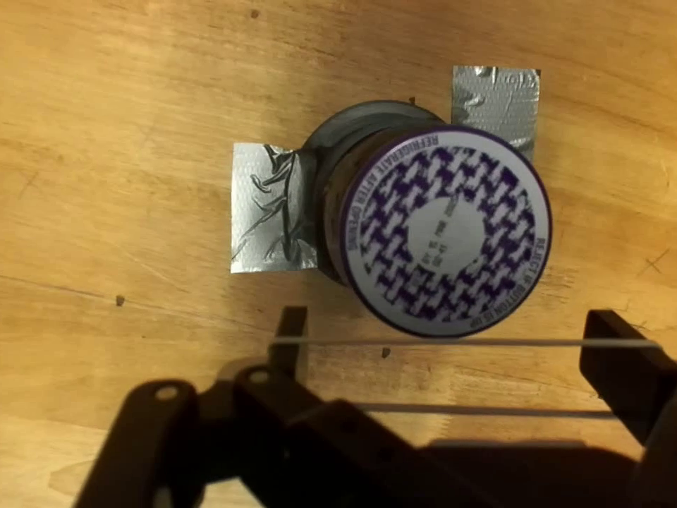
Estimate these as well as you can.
Q: How far away does point (500, 375) sit from the point where this was shot? (in centimeters) Roughly is fine. Answer in a sentence.
A: Its depth is about 31 centimetres.
Q: Now determine: point (142, 411) or point (316, 281), which is farther from the camera? Tell me briefly.
A: Looks like point (316, 281).
Q: Give me the range from the camera to point (671, 271). (in centimeters) Roughly is fine. Tell me briefly.
A: Maybe 30 centimetres.
